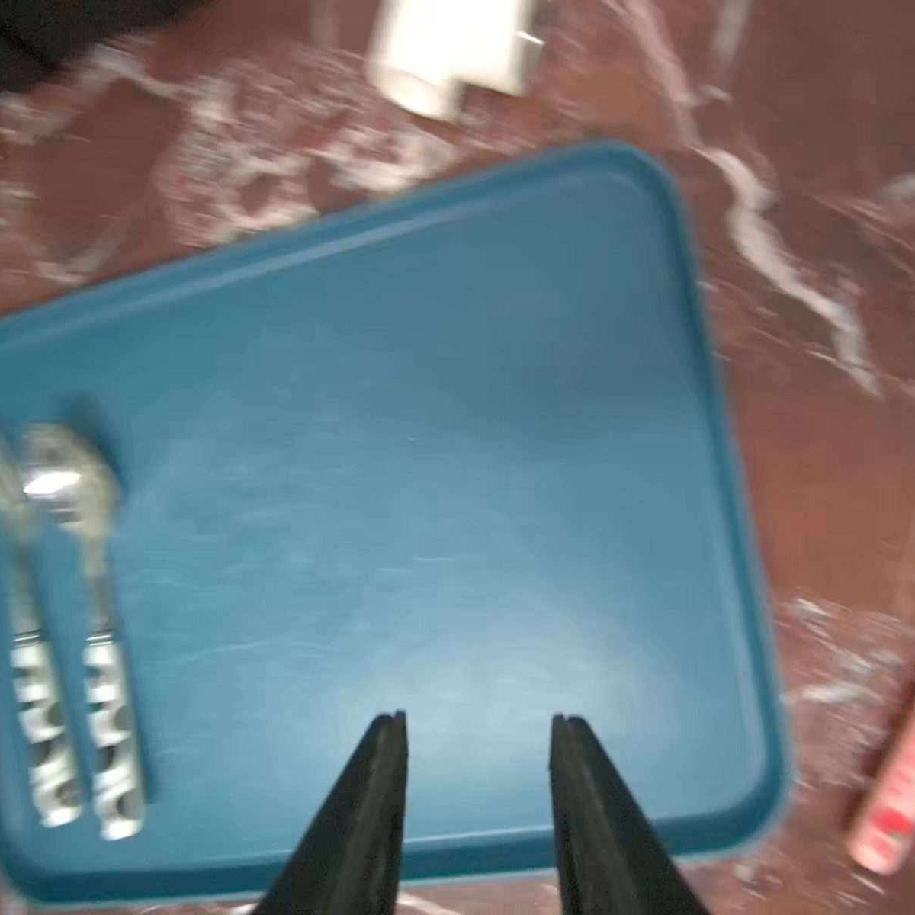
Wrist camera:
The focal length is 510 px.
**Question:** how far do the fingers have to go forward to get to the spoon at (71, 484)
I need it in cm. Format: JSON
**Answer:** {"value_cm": 14.1}

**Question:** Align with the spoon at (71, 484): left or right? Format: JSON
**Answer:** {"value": "left"}

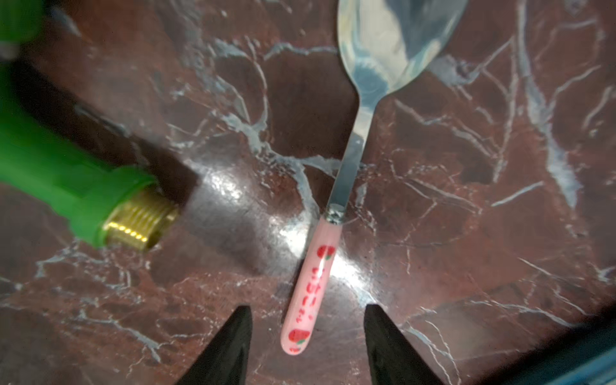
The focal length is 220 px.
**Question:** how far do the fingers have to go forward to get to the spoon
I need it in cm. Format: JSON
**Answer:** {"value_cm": 1.0}

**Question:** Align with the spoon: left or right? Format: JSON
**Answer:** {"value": "right"}

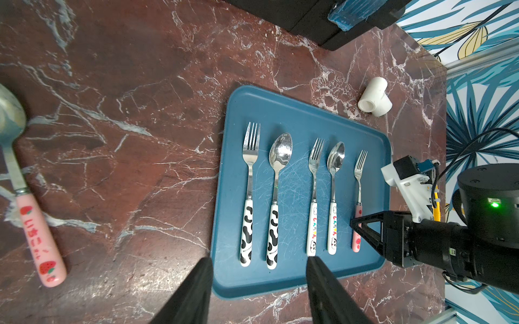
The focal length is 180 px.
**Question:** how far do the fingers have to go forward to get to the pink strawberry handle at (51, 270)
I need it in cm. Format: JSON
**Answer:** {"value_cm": 4.1}

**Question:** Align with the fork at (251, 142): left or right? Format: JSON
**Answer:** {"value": "left"}

